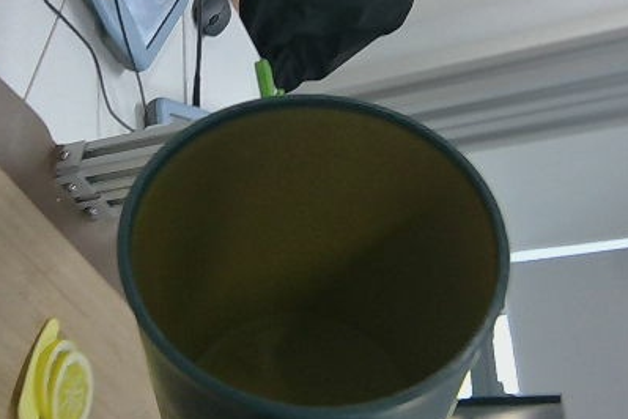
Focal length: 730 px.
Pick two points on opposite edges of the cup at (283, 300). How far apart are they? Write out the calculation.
Real size ≈ 6.9 cm
Endpoints: (128, 300), (504, 300)
Size in the image = 504 - 128 = 376 px
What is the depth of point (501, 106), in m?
0.472
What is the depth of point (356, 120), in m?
0.164
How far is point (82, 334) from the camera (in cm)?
55.0
